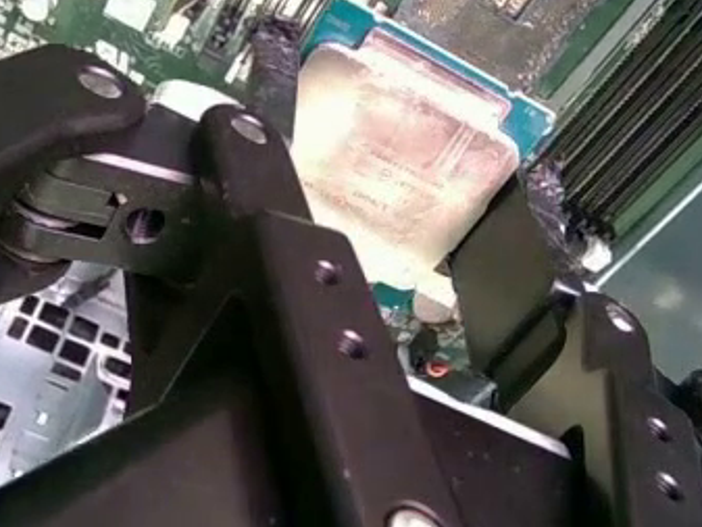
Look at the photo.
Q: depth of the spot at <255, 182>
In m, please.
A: ~0.100 m
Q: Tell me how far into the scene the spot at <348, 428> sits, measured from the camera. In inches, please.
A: ~2.7 in
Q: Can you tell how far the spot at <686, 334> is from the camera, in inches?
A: ~10.0 in
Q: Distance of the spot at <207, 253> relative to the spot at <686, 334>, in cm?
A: ~19.7 cm
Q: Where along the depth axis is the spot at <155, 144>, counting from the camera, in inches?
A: ~4.1 in
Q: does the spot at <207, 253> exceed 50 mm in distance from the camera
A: Yes
